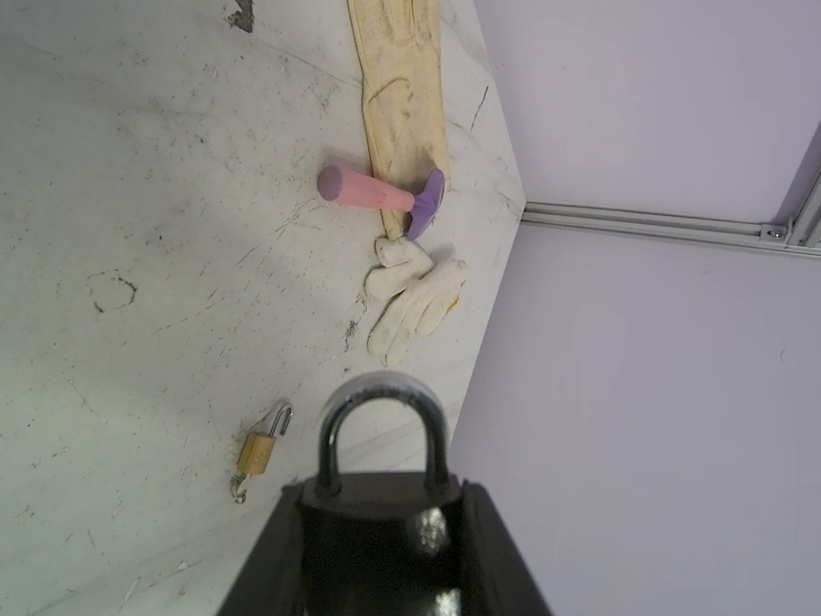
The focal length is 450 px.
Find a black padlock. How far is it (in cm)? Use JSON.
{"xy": [381, 521], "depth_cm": 8.2}
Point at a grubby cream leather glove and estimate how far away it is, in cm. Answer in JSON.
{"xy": [417, 310], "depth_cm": 49.2}
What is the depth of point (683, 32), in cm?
47.8
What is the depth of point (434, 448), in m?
0.09
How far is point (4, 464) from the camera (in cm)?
19.9
